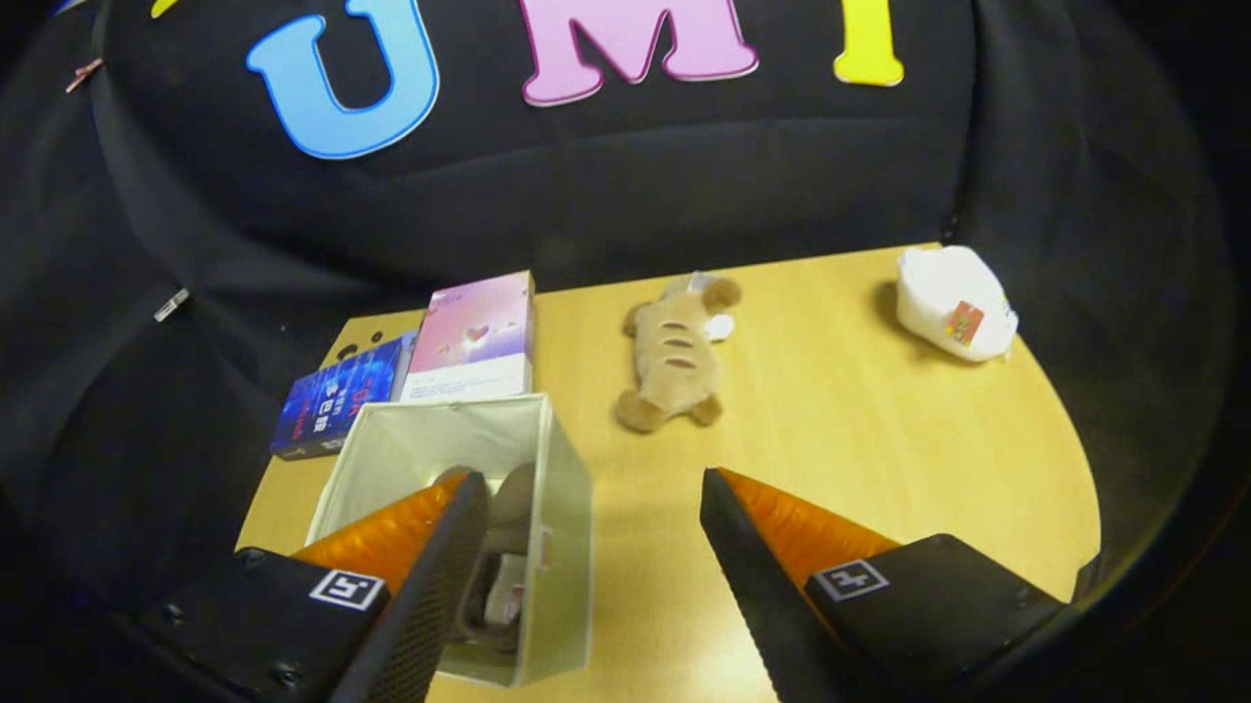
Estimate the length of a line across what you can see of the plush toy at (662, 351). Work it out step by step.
Physical size ≈ 10.2 cm
Endpoints: (632, 347), (717, 360)
Size in the image = √((717 − 632)² + (360 − 347)²) = 86 px
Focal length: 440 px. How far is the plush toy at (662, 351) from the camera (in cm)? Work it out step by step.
Depth = focal length × physical size ÷ size in the image = 440 × 10.2 ÷ 86 = 52.2 cm
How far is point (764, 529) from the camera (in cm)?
9.9
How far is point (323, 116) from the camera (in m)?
0.542
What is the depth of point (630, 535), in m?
0.384
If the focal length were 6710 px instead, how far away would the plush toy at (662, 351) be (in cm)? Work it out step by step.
Depth = focal length × physical size ÷ size in the image = 6710 × 10.2 ÷ 86 = 795.8 cm
